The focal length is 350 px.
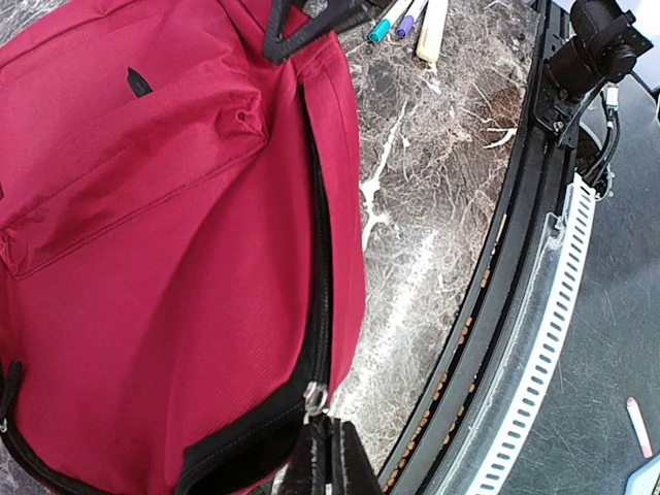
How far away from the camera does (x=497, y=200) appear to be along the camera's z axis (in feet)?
0.982

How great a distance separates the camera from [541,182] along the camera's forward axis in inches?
12.36

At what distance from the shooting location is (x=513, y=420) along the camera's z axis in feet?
0.859

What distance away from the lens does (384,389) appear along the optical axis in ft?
0.837

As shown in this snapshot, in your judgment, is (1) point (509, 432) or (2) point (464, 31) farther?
(2) point (464, 31)

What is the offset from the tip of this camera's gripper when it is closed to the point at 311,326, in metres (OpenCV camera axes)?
(-0.007, -0.019, 0.066)

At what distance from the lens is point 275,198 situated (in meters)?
0.192

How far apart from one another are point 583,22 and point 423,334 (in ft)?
1.177

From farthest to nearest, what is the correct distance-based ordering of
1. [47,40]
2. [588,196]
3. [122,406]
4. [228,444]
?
[588,196]
[47,40]
[122,406]
[228,444]

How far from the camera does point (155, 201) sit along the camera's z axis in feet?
0.679

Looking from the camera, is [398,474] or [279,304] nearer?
[279,304]

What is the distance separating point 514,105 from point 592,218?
0.154m

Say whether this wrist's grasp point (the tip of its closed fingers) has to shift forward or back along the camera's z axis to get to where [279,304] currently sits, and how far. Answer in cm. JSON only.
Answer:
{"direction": "forward", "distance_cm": 7.4}

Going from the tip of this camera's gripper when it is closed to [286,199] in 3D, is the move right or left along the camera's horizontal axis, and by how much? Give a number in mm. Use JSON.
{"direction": "left", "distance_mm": 21}

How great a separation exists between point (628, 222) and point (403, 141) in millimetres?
321

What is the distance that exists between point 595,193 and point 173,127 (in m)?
0.431

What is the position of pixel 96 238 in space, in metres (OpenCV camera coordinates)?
(-0.145, -0.007, 0.197)

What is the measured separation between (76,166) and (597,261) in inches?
18.88

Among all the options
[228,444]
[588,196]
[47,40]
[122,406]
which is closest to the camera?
[228,444]

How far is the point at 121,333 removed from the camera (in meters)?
0.189

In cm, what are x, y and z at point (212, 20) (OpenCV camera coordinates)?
(-8.2, -17.5, 22.3)

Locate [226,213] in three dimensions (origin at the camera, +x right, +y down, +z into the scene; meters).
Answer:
(-0.055, -0.020, 0.201)

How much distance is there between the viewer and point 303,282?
16.8 centimetres

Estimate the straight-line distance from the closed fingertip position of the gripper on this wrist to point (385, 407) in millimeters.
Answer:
181

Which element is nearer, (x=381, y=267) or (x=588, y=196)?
(x=381, y=267)

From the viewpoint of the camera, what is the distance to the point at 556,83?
0.324 metres

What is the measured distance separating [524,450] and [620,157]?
386mm
